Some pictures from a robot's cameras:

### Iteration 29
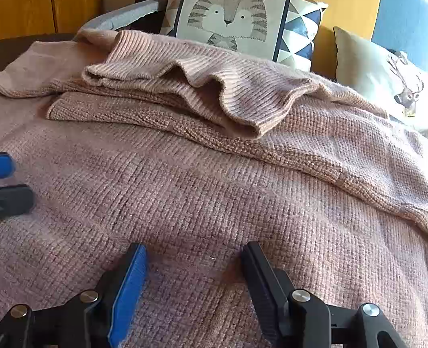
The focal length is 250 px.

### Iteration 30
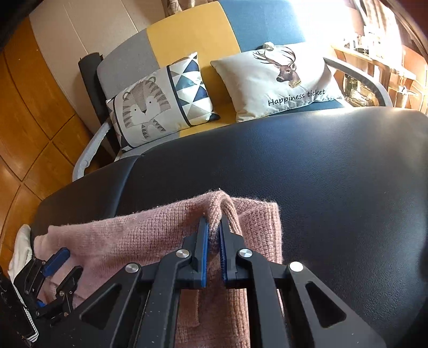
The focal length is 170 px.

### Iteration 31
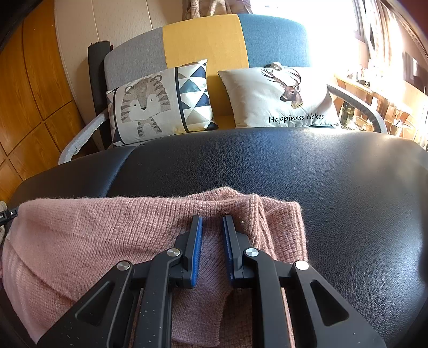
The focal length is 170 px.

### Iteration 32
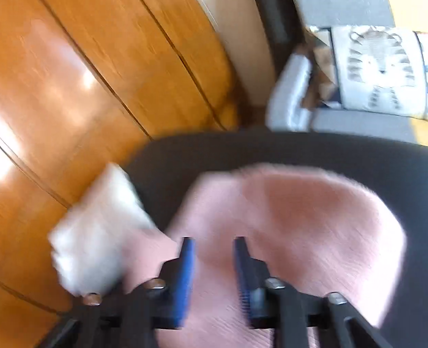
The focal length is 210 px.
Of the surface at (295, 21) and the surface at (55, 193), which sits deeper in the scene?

surface at (295, 21)

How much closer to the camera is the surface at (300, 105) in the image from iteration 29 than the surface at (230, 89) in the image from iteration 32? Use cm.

75.3

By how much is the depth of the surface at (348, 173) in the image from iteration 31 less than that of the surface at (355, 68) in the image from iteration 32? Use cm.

31.5

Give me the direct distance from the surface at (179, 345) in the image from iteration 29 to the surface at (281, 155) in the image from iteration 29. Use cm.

12.5

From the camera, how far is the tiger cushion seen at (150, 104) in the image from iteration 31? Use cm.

60.1

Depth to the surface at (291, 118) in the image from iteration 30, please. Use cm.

23.4

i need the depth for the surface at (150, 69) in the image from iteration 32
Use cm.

62.3

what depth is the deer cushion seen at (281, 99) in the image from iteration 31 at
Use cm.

52.9

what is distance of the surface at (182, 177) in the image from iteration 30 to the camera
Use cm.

23.0

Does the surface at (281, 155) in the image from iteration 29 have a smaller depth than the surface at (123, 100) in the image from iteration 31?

Yes

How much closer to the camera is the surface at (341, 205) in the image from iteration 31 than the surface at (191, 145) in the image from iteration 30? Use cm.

13.7

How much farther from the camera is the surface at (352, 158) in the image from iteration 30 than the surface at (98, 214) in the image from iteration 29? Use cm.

3.5

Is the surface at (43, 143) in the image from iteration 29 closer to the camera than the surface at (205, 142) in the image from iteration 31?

Yes

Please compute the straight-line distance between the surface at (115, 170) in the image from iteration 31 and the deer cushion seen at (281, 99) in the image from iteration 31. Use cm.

58.6

